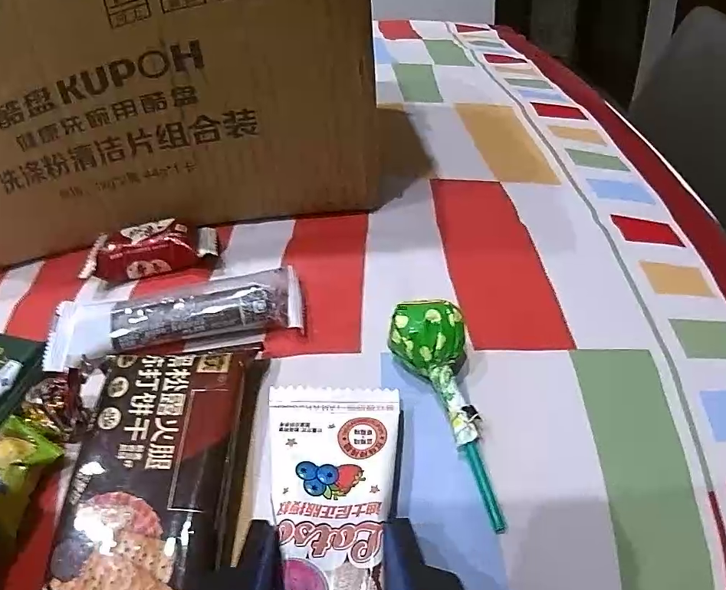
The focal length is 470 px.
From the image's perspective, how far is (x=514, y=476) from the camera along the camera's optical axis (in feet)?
0.419

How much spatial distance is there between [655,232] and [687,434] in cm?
12.3

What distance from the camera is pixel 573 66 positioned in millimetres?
2831

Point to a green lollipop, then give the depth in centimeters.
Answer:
[425,333], 14.2 centimeters

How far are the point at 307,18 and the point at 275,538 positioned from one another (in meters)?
0.168

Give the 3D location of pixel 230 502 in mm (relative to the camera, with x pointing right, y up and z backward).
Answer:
(-38, -59, -123)

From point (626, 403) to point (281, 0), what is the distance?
184 millimetres

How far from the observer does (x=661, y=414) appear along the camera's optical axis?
140 millimetres

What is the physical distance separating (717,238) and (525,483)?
0.671 ft

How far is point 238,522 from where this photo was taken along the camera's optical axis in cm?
11.9

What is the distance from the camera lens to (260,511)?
122 mm

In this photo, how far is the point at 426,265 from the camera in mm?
194

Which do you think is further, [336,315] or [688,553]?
[336,315]

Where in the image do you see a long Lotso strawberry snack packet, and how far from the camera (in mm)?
(330, 568), 99 mm

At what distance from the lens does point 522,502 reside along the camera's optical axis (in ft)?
0.400

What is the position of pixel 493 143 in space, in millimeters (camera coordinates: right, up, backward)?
(80, 97, -277)

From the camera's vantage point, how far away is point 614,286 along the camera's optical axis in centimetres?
18.5

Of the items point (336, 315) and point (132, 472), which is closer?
point (132, 472)

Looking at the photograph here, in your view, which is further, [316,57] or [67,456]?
[316,57]
